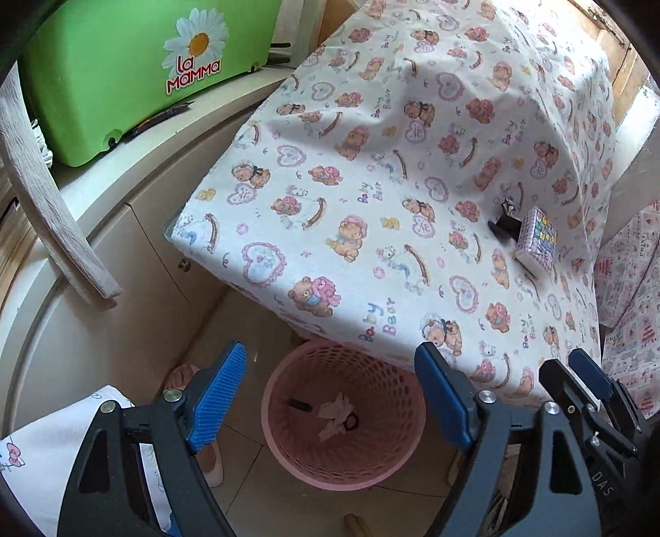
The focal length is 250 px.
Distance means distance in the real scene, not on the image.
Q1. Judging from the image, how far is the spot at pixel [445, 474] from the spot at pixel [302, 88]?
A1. 0.857 m.

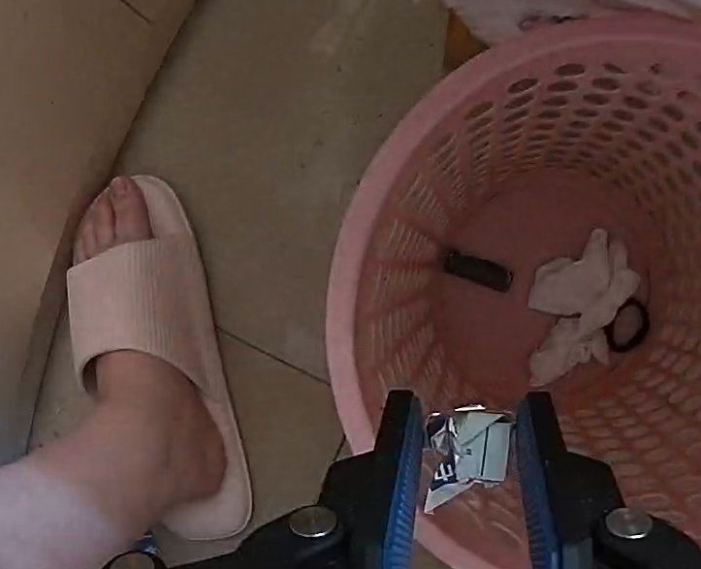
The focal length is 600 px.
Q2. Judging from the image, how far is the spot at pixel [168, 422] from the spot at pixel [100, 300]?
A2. 0.096 m.

